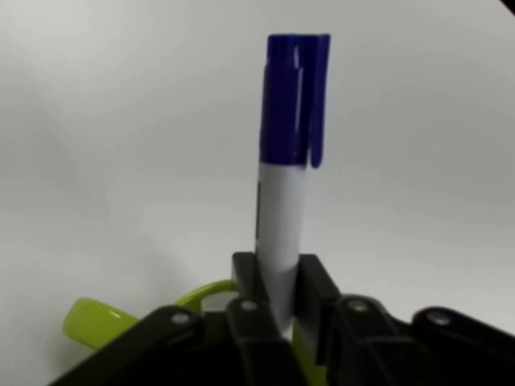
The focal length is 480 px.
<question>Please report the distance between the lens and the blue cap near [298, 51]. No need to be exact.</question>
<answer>About 14 cm</answer>
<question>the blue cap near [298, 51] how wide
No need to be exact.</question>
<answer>About 2 cm</answer>
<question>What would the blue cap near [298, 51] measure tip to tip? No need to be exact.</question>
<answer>About 4 cm</answer>
